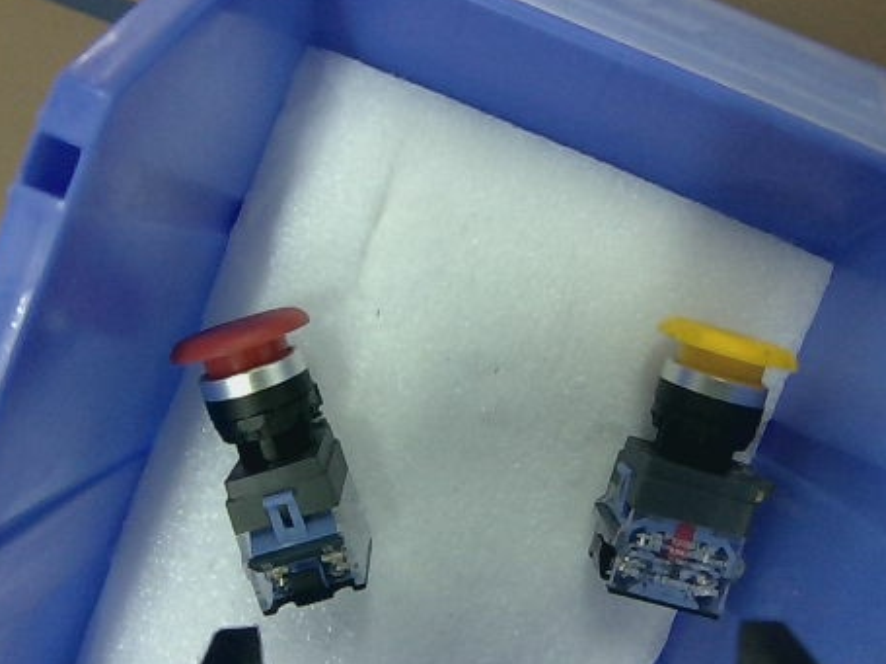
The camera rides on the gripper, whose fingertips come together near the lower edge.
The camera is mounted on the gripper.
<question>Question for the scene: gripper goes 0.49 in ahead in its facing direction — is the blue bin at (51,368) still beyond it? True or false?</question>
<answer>true</answer>
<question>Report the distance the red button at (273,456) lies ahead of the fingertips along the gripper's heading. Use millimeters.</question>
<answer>84 mm</answer>
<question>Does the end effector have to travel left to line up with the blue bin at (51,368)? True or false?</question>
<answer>true</answer>
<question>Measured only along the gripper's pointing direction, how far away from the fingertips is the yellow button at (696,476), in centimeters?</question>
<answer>9 cm</answer>
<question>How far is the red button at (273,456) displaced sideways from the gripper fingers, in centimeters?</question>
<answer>left 5 cm</answer>
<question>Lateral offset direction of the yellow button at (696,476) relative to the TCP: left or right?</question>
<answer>right</answer>
